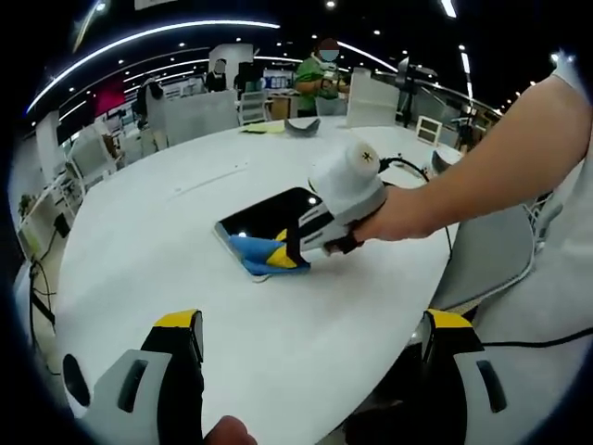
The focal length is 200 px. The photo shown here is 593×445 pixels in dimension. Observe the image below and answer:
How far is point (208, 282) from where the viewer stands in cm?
26.7

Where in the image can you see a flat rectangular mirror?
[269,215]

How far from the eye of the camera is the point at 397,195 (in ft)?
0.674

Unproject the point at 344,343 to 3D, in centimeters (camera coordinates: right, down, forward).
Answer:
(4.6, 14.6, 21.5)

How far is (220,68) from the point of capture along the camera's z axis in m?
2.844

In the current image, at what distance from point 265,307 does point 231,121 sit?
1.166 m

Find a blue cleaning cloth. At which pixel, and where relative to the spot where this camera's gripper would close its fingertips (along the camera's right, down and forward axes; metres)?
(253, 250), offset (-0.075, -0.017, 0.147)

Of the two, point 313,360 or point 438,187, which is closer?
point 438,187

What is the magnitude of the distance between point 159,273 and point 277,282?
0.212m

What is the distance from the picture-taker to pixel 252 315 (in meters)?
0.237

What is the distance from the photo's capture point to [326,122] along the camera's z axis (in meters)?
1.186

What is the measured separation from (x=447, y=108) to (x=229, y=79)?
6.122 meters

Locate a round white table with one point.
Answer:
[139,278]

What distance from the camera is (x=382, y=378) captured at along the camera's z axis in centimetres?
17.5

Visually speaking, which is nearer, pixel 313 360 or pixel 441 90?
pixel 313 360

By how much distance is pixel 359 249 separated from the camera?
34.0 centimetres

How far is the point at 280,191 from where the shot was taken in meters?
0.469

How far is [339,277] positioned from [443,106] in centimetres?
686.4

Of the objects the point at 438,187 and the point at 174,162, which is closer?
the point at 438,187

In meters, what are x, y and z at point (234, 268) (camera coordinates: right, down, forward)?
(-0.115, 0.065, 0.292)

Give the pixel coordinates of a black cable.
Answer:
[414, 167]
